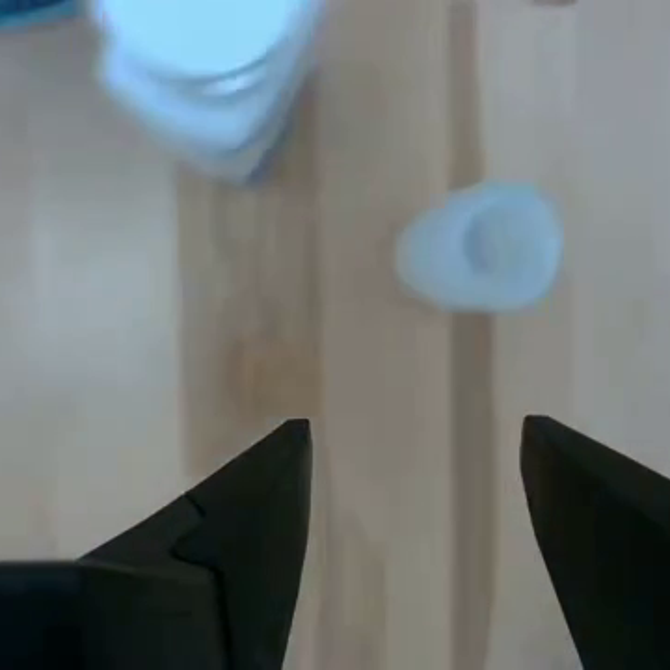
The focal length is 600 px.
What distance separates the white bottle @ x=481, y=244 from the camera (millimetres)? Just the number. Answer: 143
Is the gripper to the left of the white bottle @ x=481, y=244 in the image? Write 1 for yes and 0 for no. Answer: 1
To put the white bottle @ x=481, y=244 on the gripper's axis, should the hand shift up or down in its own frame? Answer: up
